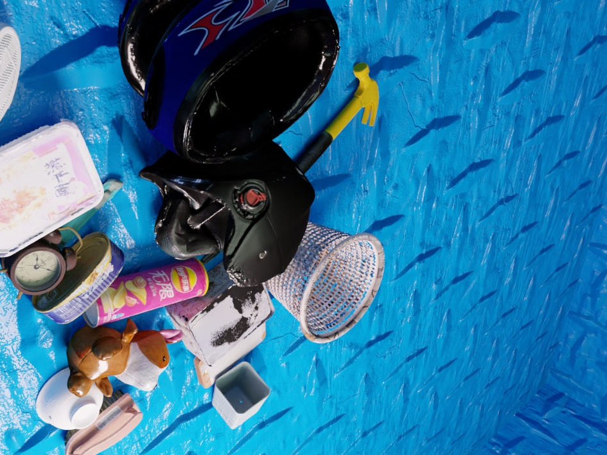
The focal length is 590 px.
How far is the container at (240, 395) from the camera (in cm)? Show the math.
Edge pixels: (217, 411), (260, 376)
Real size across the view: about 11.7 cm
Apparent size = sqrt((260 - 217)^2 + (411 - 376)^2) = 55 px
Distance = focal length * real size / apparent size = 590 * 11.7 / 55 = 125.5 cm
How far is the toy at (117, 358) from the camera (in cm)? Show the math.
Edge pixels: (69, 341), (179, 341)
Real size across the view: about 18.4 cm
Apparent size = 179 - 69 = 110 px
Distance = focal length * real size / apparent size = 590 * 18.4 / 110 = 98.7 cm
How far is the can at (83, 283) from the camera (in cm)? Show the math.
Edge pixels: (112, 241), (49, 317)
Real size across the view: about 14.8 cm
Apparent size = sqrt((112 - 49)^2 + (317 - 241)^2) = 99 px
Distance = focal length * real size / apparent size = 590 * 14.8 / 99 = 88.2 cm
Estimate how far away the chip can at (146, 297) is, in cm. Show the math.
Edge pixels: (83, 314), (208, 278)
Real size across the view: about 21.7 cm
Apparent size = sqrt((208 - 83)^2 + (314 - 278)^2) = 130 px
Distance = focal length * real size / apparent size = 590 * 21.7 / 130 = 98.5 cm
